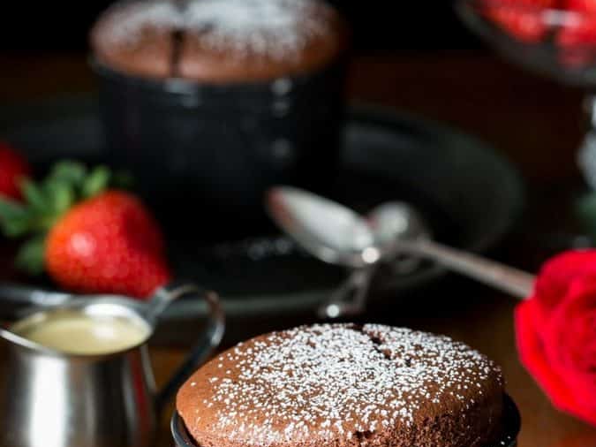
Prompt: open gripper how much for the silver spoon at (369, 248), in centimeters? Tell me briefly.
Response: For the silver spoon at (369, 248), the width is 3.0 cm.

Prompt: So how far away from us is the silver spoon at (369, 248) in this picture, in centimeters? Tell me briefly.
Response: From the lens, the silver spoon at (369, 248) is about 97.8 cm away.

